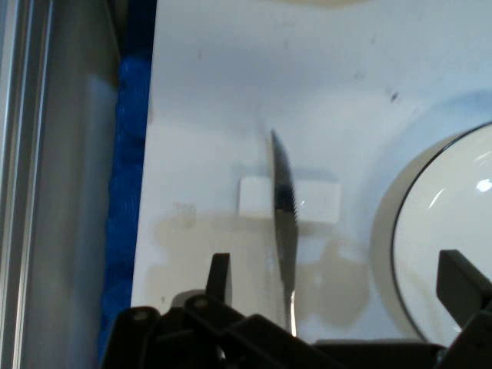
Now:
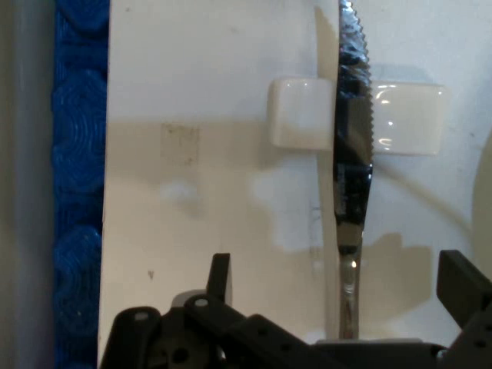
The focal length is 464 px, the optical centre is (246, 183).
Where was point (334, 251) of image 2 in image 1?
[280, 286]
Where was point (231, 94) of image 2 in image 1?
[215, 184]
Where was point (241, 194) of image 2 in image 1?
[220, 247]
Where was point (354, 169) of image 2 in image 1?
[284, 230]
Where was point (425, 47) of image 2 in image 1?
[331, 157]
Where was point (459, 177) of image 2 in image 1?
[358, 238]
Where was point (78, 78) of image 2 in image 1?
[129, 169]
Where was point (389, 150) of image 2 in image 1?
[308, 220]
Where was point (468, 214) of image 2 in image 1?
[365, 263]
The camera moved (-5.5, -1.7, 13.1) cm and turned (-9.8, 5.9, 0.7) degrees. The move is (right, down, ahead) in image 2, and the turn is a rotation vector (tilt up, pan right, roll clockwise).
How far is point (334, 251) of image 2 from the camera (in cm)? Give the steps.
In image 1: (280, 286)
Lens distortion: small
Corrected for the turn = (280, 286) rotated by (9.8, -5.9, -0.7) degrees = (233, 205)
Parallax in x = 233 - 334 = -101 px
Pixels from centre = 233 - 246 = -13 px
Depth = (focal length × move right - pixels from centre × move ahead) / parallax = (464 × (-5.5) - (-13) × 13.1) / (-101) = (-2552 - (-170.3)) / (-101) = -2381.7 / (-101) = 23.6 cm
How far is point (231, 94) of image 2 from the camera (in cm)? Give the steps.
In image 1: (215, 184)
Lens distortion: small
Corrected for the turn = (215, 184) rotated by (9.8, -5.9, -0.7) degrees = (165, 104)
Parallax in x = 165 - 231 = -66 px
Pixels from centre = 165 - 246 = -81 px
Depth = (focal length × move right - pixels from centre × move ahead) / parallax = (464 × (-5.5) - (-81) × 13.1) / (-66) = (-2552 - (-1061.1)) / (-66) = -1490.9 / (-66) = 22.6 cm
